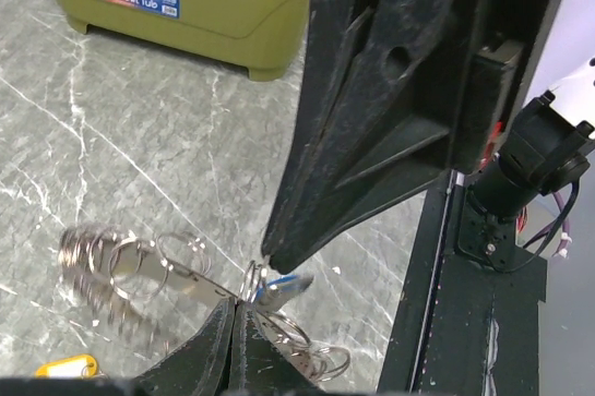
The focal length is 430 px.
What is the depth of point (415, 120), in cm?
15.3
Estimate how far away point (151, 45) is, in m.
0.606
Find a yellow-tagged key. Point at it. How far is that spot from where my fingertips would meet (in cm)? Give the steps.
Where the fingertips would meet: pixel (238, 311), depth ≈ 14.9 cm
Yellow-tagged key: pixel (75, 367), depth ≈ 34.9 cm
Ahead = object depth - fingertip depth = 34.9 - 14.9 = 20.0 cm
Right of the fingertips ≈ -14.1 cm
Down from the fingertips ≈ 7.0 cm
Distance = √(ahead² + right² + down²) = √(20.0² + (-14.1)² + 7.0²) = 25.5 cm
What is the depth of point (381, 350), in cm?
41.2
